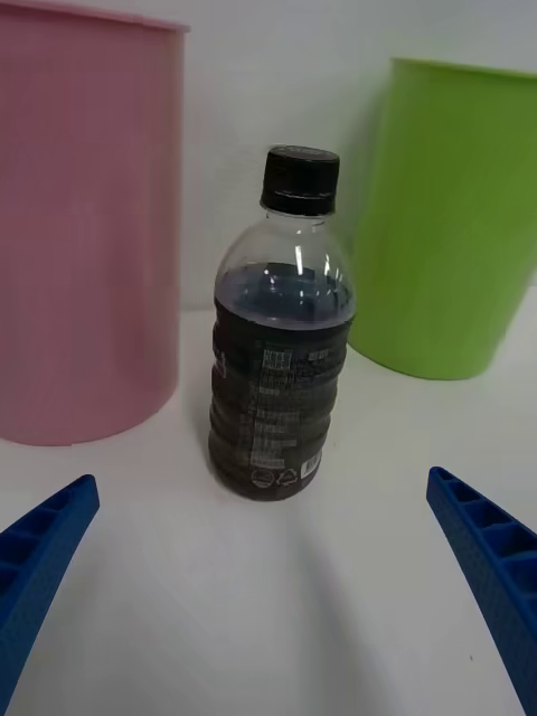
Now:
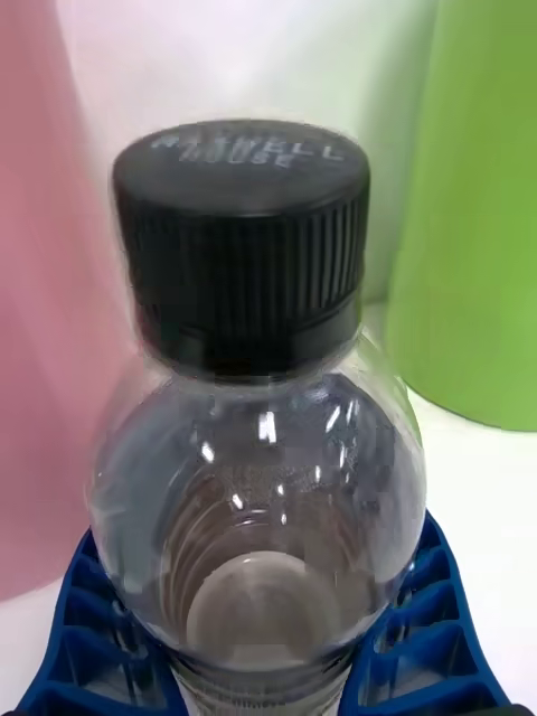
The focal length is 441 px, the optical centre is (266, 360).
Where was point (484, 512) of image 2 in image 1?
[402, 418]
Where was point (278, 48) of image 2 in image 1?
[285, 115]
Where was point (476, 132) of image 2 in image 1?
[402, 178]
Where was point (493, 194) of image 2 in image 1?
[411, 214]
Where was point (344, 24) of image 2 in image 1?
[327, 106]
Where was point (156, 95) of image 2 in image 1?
[203, 134]
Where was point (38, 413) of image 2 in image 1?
[143, 303]
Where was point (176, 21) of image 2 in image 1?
[224, 91]
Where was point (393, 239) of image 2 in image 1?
[351, 252]
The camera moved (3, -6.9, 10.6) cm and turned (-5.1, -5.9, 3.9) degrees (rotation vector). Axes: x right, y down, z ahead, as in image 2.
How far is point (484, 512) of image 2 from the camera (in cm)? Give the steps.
In image 1: (402, 418)
Lens distortion: small
With the camera's turn undone = (402, 418) rotated by (5.1, 5.9, -3.9) degrees = (455, 369)
Disparity in y = 369 − 512 = -143 px
Pixels from centre = 369 − 360 = 9 px
Depth = (focal length × move down − pixels from centre × move ahead) ÷ disparity = (441 × (-6.9) − 9 × 10.6) ÷ (-143) = (-3042.9 − 95.4) ÷ (-143) = -3138.3 ÷ (-143) = 21.9 cm
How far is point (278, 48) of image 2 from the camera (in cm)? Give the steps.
In image 1: (285, 115)
Lens distortion: small
With the camera's turn undone = (285, 115) rotated by (5.1, 5.9, -3.9) degrees = (314, 56)
Disparity in x = 314 − 278 = 36 px
Pixels from centre = 314 − 266 = 48 px
Depth = (focal length × move right − pixels from centre × move ahead) ÷ disparity = (441 × 3 − 48 × 10.6) ÷ 36 = (1323 − 508.8) ÷ 36 = 814.2 ÷ 36 = 22.6 cm
